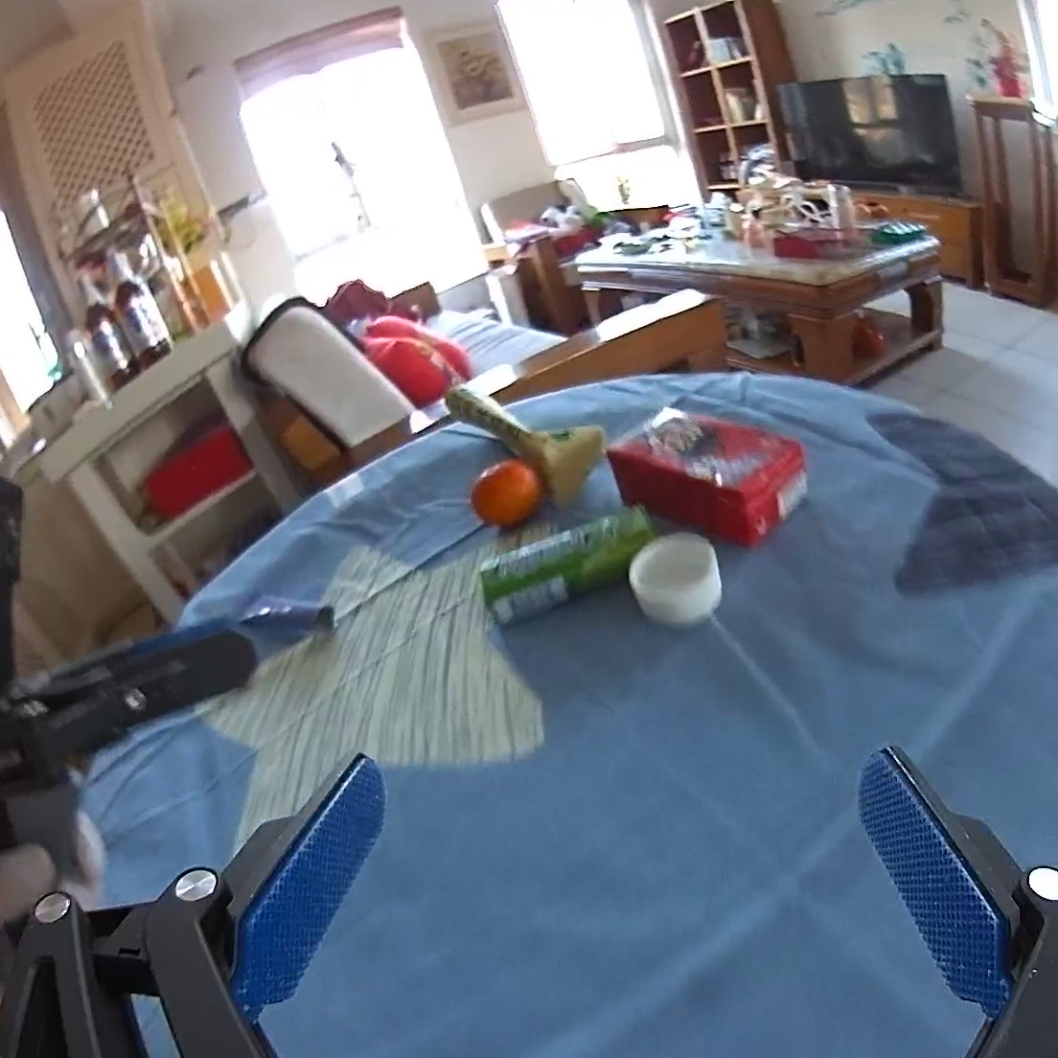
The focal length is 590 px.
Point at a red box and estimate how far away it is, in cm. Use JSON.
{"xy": [732, 479], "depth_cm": 25.3}
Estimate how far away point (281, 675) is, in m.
0.292
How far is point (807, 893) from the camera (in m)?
0.148
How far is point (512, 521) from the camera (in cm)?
32.3
